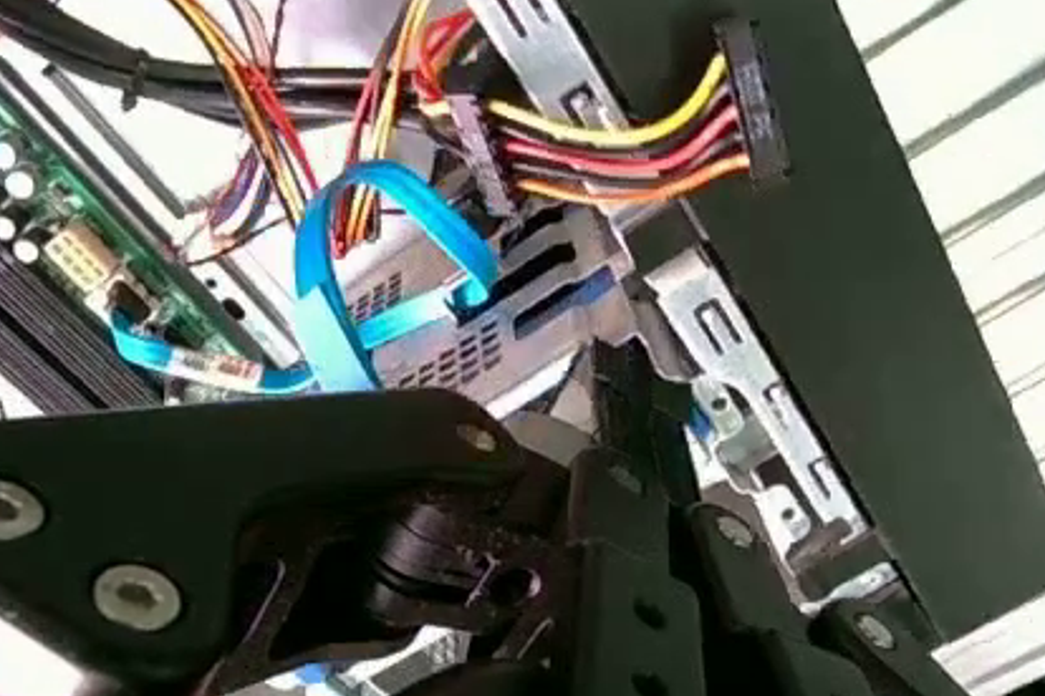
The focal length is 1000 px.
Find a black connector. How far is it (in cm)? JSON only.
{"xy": [735, 34], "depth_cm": 14.5}
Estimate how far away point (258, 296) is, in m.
0.350
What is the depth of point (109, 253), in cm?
32.3
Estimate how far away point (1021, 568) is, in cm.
22.9
